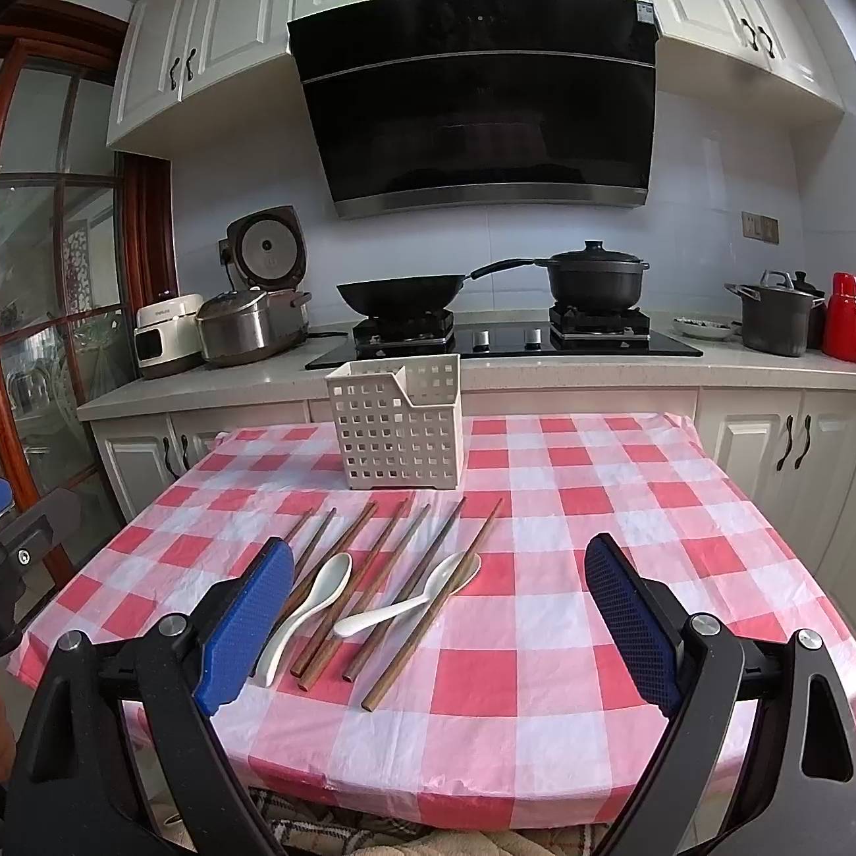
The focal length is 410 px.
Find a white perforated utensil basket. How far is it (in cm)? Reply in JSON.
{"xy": [398, 411], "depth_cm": 45.1}
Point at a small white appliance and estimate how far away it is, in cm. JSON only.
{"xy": [168, 346], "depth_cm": 95.3}
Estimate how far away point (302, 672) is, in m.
0.25
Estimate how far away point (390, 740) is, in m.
0.20
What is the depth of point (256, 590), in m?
0.09
